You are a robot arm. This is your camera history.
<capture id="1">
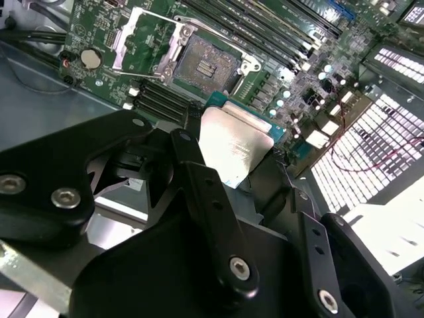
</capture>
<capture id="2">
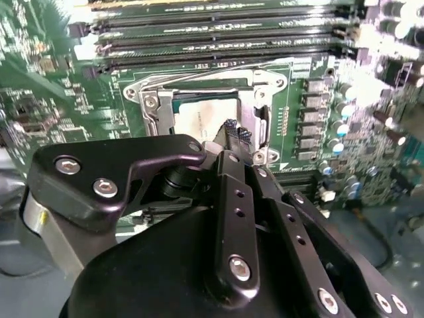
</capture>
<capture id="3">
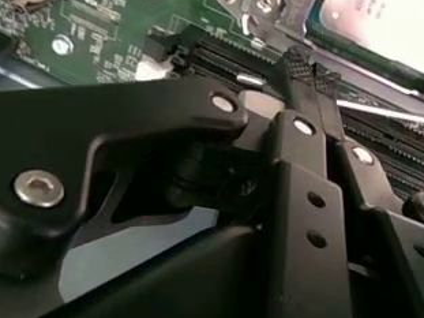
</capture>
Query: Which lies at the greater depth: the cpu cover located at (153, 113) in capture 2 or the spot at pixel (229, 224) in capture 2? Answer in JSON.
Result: {"estimate": "cpu cover located at (153, 113) in capture 2"}
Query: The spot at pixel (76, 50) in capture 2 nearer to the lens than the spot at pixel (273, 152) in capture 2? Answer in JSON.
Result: {"estimate": true}
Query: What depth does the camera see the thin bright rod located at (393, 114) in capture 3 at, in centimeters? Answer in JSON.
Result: {"estimate_cm": 16.6}
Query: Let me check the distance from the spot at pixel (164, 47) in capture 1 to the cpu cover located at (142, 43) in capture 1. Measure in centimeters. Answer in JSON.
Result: {"estimate_cm": 2.3}
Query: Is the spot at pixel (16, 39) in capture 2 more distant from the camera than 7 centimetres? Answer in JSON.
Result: {"estimate": true}
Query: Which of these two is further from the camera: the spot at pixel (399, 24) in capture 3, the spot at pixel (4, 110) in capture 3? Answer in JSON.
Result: {"estimate": "spot at pixel (399, 24) in capture 3"}
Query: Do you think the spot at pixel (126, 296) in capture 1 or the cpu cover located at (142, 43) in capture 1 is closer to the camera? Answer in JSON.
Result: {"estimate": "spot at pixel (126, 296) in capture 1"}
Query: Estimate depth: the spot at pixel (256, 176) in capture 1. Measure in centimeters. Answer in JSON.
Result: {"estimate_cm": 15.2}
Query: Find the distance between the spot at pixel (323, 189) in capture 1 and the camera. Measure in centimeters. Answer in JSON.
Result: {"estimate_cm": 28.3}
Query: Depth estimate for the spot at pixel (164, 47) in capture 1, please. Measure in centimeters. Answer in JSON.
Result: {"estimate_cm": 27.6}
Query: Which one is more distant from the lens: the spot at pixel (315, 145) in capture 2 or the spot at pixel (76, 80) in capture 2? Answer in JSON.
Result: {"estimate": "spot at pixel (315, 145) in capture 2"}
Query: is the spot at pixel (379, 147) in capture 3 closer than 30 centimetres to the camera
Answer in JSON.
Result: {"estimate": true}
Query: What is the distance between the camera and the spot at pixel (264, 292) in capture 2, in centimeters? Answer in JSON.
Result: {"estimate_cm": 6.7}
